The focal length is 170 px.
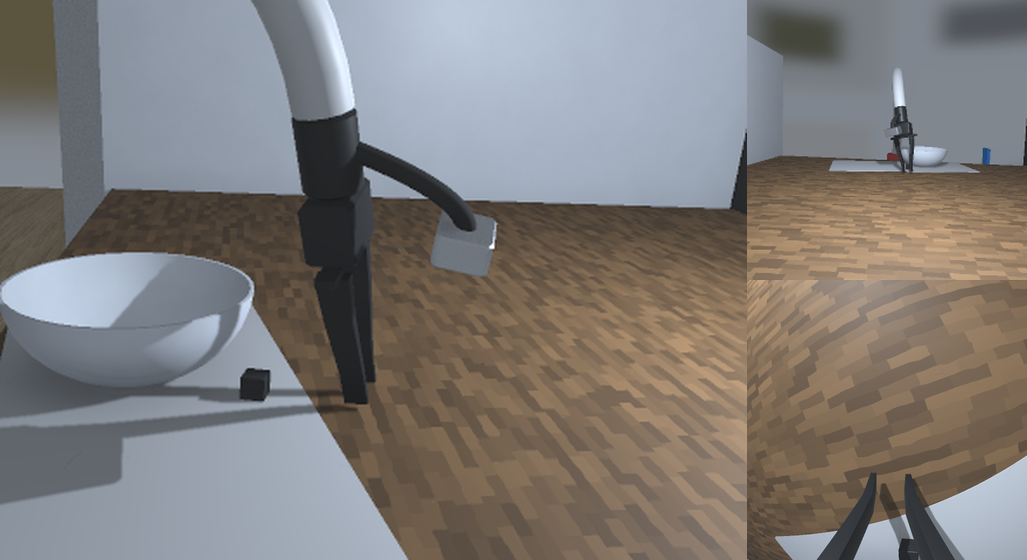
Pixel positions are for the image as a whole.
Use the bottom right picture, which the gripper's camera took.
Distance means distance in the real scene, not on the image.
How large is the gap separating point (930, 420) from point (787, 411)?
0.472 ft

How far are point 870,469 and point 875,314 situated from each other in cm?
13.3

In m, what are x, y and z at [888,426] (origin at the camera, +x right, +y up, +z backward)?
(0.001, -0.005, -0.133)

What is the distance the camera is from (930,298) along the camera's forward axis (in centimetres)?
11.1

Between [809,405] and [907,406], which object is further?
[809,405]

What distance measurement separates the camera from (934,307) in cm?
11.2

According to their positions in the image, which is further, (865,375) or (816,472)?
(816,472)

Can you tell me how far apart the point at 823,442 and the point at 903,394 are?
8.6 cm

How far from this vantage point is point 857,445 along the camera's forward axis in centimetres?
14.2

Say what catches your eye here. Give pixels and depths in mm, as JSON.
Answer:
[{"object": "cube", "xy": [908, 550], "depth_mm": 124}]

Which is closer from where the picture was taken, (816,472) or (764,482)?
(816,472)

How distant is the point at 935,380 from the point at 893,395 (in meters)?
0.034

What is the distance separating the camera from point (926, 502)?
13.3 cm

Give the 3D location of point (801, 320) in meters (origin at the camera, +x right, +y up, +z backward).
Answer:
(-0.091, 0.106, -0.144)

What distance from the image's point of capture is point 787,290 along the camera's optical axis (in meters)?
0.146

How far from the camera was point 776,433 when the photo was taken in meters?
0.168

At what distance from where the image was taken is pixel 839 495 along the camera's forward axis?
15.5 cm

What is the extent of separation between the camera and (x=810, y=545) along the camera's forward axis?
0.603ft
